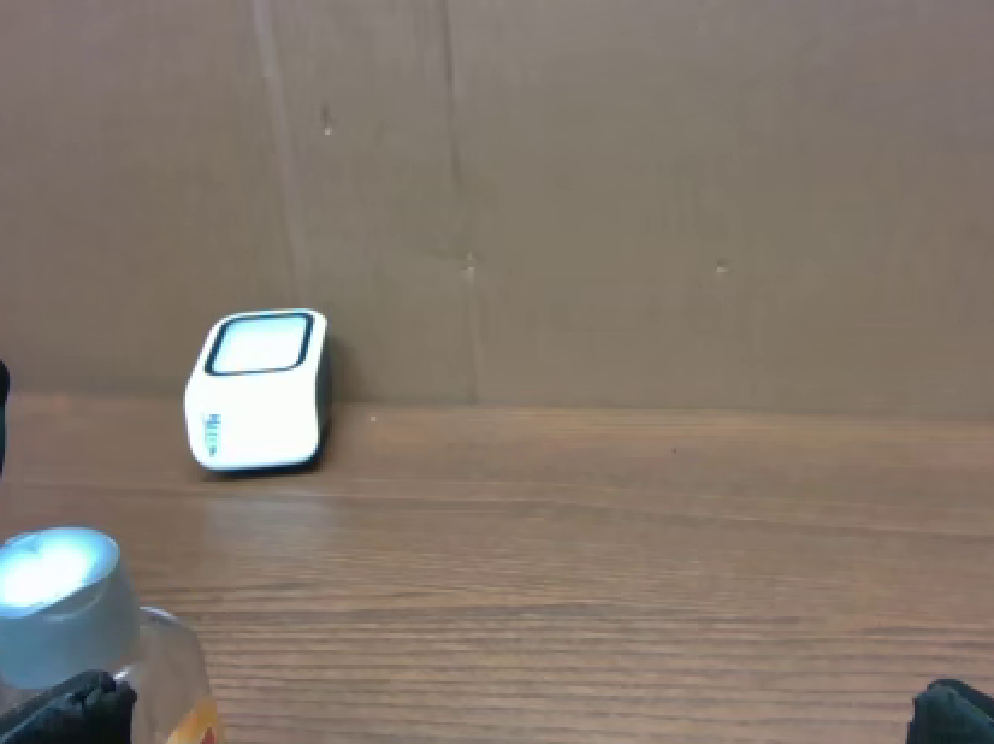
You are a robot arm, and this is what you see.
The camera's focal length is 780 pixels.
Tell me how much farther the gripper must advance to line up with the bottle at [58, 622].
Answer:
63 mm
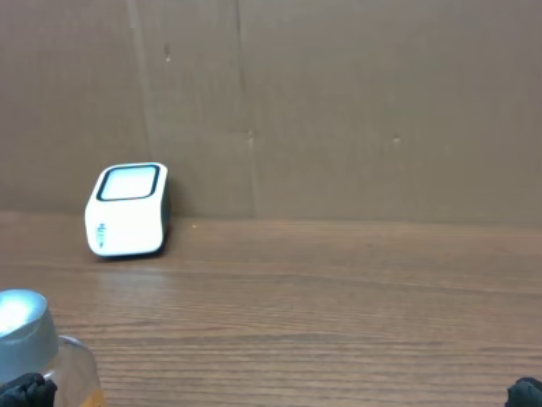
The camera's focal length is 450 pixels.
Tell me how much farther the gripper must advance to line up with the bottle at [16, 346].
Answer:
62 mm
